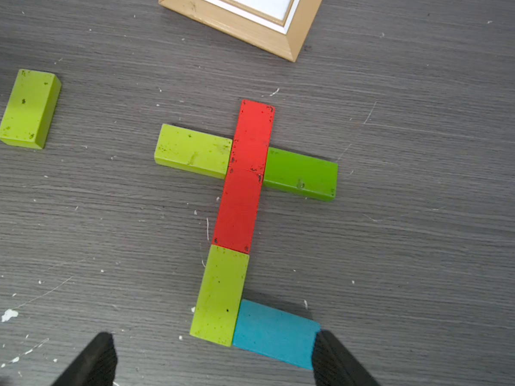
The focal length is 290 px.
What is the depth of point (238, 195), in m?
0.221
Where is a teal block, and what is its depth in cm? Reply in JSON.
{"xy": [275, 333], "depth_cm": 19.7}
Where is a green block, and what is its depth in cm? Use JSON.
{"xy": [301, 175], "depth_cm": 22.9}
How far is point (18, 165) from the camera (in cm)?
23.6
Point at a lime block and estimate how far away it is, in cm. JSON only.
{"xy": [219, 296], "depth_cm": 20.2}
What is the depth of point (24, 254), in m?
0.215
